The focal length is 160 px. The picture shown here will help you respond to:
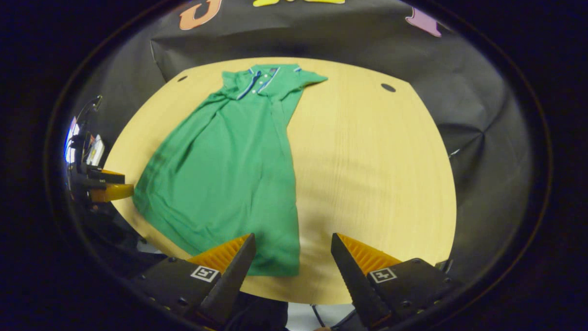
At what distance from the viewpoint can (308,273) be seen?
15.9cm

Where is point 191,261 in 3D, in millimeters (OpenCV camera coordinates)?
(-75, 78, 74)

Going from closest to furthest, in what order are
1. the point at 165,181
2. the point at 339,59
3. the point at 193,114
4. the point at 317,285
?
the point at 317,285 → the point at 165,181 → the point at 193,114 → the point at 339,59

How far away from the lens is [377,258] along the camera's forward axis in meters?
0.08

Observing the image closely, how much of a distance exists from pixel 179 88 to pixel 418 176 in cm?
81.4

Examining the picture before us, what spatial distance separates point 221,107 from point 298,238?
34.0 cm

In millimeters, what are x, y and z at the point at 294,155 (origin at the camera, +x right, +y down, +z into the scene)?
(0, -19, 252)

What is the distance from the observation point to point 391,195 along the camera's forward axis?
212mm

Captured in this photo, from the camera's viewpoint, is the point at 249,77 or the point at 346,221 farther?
the point at 249,77

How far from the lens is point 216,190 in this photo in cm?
21.6

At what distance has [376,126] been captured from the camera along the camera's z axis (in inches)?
11.33

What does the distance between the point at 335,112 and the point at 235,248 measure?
317 millimetres

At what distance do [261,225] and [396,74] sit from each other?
739 mm

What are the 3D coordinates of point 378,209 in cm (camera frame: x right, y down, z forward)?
(12.6, 7.3, 20.2)

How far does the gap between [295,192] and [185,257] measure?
0.22 m

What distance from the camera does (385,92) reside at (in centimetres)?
37.1

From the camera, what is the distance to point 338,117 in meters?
0.30

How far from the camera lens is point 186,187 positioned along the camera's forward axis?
216 mm

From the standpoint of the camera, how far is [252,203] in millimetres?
209

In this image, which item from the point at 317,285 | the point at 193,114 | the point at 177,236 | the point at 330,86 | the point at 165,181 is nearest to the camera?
the point at 317,285

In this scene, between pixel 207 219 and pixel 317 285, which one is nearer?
pixel 317 285

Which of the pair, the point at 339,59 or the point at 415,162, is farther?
the point at 339,59

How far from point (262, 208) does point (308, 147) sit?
13.3 cm
